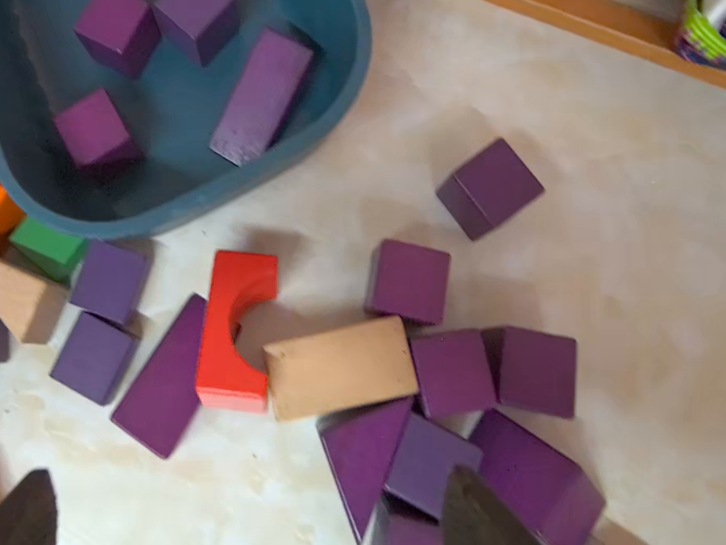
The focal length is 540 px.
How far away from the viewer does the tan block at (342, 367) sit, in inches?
about 9 inches
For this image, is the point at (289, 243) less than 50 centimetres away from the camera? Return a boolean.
true
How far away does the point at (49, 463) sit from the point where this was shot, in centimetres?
about 24 centimetres
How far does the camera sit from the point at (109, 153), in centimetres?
about 23 centimetres
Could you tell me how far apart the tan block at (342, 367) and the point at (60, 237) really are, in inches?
about 6 inches
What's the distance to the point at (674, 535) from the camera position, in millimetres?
about 276 millimetres
